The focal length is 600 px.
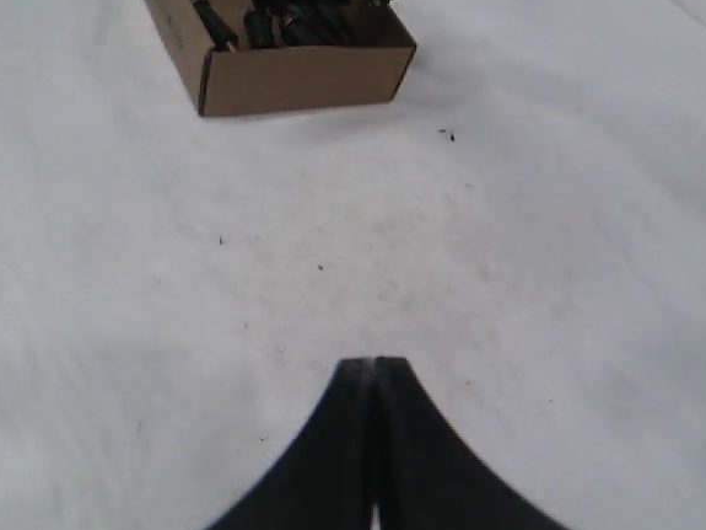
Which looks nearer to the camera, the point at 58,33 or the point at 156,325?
the point at 156,325

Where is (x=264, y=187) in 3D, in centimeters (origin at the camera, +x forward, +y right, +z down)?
(36.5, -5.3, -4.7)

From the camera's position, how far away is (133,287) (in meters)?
0.299

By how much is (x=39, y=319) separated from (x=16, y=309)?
0.036 ft

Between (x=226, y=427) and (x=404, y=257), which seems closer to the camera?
(x=226, y=427)

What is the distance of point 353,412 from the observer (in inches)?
3.72

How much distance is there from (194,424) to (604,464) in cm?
20.9

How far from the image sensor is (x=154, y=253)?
313mm

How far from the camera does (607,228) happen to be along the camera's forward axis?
1.464 ft

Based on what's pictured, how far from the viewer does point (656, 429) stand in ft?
1.129

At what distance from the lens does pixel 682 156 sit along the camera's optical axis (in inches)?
21.28

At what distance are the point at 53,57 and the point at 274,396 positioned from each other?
255 mm

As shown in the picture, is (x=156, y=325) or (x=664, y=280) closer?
(x=156, y=325)

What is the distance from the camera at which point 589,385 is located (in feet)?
1.148

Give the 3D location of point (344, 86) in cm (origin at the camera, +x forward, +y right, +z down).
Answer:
(40.6, -0.6, -12.1)

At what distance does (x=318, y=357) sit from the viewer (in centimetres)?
30.7

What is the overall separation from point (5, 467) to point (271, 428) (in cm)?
10.3

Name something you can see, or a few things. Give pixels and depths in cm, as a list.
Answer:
- white desk (527, 274): 38.9 cm
